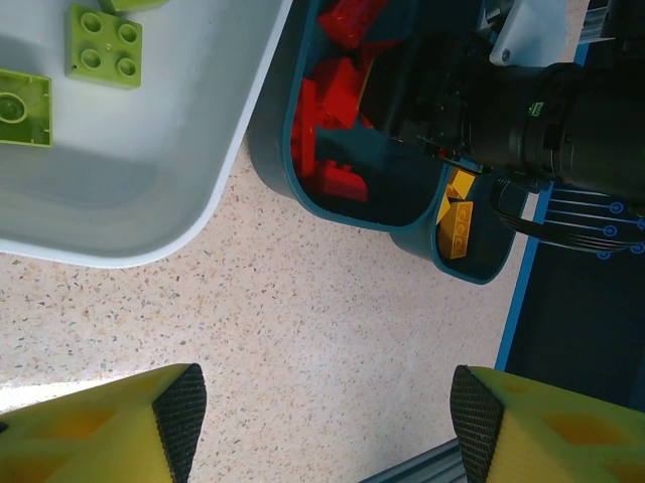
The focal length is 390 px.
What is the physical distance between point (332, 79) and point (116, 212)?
0.547 feet

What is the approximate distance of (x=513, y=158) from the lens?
20.4cm

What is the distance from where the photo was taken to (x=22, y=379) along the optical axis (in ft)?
0.713

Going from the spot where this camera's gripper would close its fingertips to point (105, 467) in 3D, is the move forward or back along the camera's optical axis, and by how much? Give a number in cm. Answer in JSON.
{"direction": "back", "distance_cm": 3.9}

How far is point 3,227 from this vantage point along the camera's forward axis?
0.155 m

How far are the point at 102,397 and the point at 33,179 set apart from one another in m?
0.180

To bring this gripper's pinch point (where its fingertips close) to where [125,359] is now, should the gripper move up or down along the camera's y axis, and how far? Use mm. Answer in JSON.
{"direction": "down", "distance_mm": 43}

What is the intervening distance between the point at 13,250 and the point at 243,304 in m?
0.169

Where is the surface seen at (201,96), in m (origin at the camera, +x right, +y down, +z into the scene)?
(-0.073, -0.088, 0.236)

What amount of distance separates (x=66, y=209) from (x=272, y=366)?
200 mm

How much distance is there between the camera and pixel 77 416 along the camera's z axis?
6.8cm

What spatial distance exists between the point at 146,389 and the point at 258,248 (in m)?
0.229

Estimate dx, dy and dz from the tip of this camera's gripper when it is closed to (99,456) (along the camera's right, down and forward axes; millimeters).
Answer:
(-32, -4, -39)

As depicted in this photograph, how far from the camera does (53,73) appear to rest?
0.646ft

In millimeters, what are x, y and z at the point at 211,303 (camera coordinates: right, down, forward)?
(-81, 45, 284)

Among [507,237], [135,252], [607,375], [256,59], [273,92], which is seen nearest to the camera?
[135,252]

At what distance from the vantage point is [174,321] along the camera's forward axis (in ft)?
0.882

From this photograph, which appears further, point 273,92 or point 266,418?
point 266,418

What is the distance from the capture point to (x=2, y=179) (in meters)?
0.192

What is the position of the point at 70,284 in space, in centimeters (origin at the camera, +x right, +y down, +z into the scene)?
(-14.5, 2.5, 22.3)

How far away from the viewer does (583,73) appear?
0.592 feet

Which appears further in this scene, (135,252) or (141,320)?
(141,320)

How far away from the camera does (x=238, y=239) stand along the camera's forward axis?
28.8 centimetres

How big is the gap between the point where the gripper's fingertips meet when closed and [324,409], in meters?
0.324

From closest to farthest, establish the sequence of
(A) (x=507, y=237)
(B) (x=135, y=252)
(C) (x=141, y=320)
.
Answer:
(B) (x=135, y=252)
(C) (x=141, y=320)
(A) (x=507, y=237)

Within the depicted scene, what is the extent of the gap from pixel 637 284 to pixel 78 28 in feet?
2.375

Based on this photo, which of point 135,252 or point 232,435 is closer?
point 135,252
